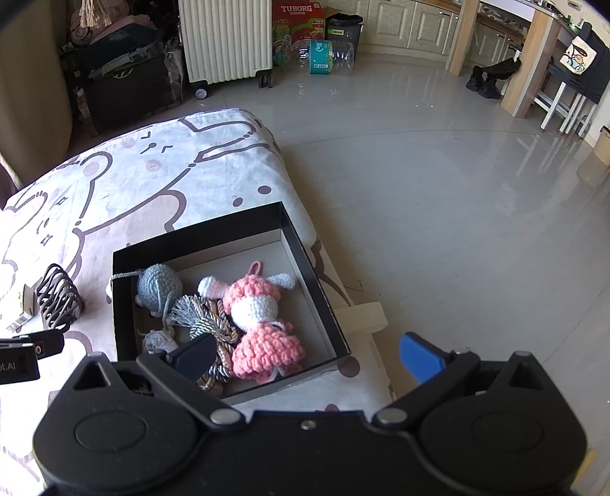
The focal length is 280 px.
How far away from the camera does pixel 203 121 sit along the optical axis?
51.8 centimetres

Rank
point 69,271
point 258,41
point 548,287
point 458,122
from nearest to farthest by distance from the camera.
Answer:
point 69,271 → point 548,287 → point 258,41 → point 458,122

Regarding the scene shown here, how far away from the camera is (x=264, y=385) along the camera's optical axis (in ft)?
0.661

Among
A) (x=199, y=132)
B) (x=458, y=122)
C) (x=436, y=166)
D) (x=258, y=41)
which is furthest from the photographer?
(x=458, y=122)

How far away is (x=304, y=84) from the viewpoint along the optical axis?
1.039 m

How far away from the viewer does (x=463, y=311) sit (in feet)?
1.658

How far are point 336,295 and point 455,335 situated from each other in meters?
0.297

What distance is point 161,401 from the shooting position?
55 millimetres

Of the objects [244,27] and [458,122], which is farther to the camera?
[458,122]

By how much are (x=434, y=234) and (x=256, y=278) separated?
1.595 ft

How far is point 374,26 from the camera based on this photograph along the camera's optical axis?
50.23 inches

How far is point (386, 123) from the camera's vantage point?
880 millimetres

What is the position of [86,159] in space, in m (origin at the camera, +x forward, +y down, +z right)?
(0.456, -0.233, -0.505)

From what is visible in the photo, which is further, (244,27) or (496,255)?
(244,27)

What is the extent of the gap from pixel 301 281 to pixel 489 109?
60.96 inches

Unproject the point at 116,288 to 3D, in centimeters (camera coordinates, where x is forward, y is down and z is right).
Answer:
(23.7, 2.5, -19.6)

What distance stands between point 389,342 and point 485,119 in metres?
1.242

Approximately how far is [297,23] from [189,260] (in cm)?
137.5

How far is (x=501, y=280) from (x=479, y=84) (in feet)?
4.670

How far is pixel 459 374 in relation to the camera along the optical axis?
69 mm

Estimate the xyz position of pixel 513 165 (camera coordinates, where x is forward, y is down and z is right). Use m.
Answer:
(0.844, -0.381, 0.788)

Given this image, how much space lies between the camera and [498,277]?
55.6 cm

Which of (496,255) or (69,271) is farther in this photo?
(496,255)
